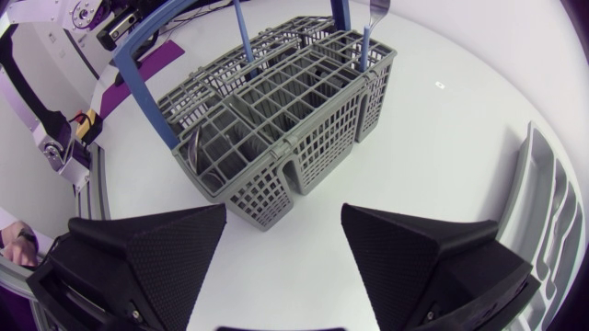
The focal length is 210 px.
Based on this photo, what's the distance between the basket at [277, 130] and the surface at [161, 71]? Reply in plain English.
Answer: ~54.7 centimeters
If I'm looking through this camera, how far away is the surface at [165, 19]? Reply in plain English.
Answer: Roughly 8.8 centimeters from the viewpoint.
Is the basket at [277, 130] at a shallower depth than the surface at [354, 145]? Reply YES or NO.
Answer: YES
please estimate depth for the surface at [377, 74]
Reply in plain English.
Answer: Close to 16.1 centimeters.
At what distance from the camera does the surface at [243, 276] appear? Reply in plain English.
Answer: Approximately 19.9 centimeters.
